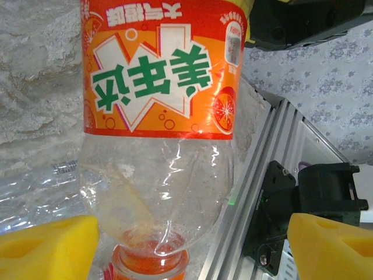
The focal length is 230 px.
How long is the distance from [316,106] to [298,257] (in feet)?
1.90

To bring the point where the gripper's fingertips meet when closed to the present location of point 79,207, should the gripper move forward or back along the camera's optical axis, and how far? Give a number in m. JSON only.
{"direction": "forward", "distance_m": 0.164}

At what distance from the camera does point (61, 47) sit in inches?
12.74

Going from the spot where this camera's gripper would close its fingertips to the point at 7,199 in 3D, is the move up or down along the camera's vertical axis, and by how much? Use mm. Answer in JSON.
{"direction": "down", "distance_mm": 25}

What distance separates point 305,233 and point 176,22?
0.266 feet

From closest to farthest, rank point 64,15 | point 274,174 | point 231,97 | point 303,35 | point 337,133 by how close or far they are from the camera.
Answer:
1. point 231,97
2. point 303,35
3. point 64,15
4. point 274,174
5. point 337,133

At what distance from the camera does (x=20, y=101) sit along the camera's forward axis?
0.27 metres

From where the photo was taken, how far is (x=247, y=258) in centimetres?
34.7

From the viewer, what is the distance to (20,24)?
0.31m

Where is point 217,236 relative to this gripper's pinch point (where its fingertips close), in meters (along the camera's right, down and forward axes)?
(0.039, 0.106, 0.242)

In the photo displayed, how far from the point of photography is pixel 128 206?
0.316 ft

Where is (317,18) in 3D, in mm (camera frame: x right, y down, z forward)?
(51, -48, 89)

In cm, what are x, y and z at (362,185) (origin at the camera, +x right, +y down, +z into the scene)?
(21.2, 5.6, 27.7)

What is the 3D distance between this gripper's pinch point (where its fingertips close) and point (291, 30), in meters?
0.10

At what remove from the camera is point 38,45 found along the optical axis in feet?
1.01

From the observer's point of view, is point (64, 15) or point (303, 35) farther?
point (64, 15)

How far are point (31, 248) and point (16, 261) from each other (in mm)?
14

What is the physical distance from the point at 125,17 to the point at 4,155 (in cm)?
25.6

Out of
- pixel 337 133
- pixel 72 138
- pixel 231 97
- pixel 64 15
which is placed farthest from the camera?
pixel 337 133

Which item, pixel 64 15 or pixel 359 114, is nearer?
pixel 64 15

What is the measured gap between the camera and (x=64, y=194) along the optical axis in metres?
0.26

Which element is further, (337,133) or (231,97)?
(337,133)

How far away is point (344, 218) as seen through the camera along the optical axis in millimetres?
277

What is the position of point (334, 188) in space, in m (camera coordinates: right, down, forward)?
(0.185, 0.062, 0.287)

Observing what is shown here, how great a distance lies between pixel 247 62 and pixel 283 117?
6.51 inches

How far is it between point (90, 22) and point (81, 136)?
0.822 feet

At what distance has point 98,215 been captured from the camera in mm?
101
